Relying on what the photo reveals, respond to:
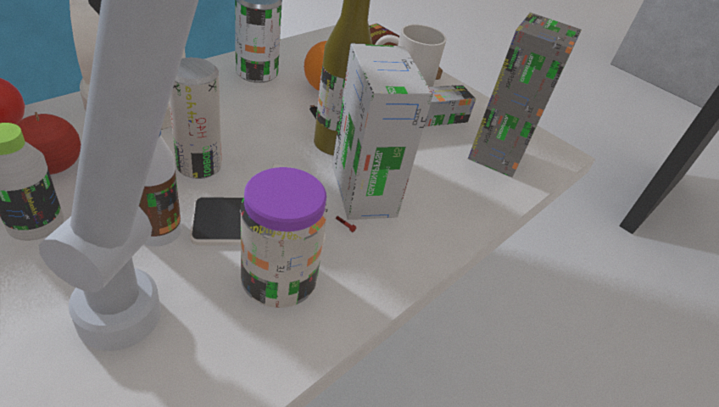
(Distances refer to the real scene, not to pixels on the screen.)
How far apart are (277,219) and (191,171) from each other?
230mm

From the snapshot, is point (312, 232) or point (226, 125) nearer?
point (312, 232)

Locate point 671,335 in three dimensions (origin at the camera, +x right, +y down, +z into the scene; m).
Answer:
(0.832, 0.351, 1.359)

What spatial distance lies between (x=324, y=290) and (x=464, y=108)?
0.396m

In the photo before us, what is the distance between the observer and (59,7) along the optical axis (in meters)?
0.845

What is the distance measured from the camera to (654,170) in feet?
6.375

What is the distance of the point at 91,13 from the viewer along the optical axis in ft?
1.886

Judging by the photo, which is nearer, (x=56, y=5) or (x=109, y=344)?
(x=109, y=344)

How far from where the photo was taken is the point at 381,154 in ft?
1.764

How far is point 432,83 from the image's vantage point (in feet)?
2.636

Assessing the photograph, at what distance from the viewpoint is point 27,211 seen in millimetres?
482

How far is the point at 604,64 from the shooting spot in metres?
2.617

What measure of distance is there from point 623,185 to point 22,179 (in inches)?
73.51

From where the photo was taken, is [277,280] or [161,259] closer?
[277,280]

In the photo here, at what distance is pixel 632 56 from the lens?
2.536m

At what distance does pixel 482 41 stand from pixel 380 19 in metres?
0.529

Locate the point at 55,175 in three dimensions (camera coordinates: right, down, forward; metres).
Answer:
(-0.343, -0.031, 0.576)
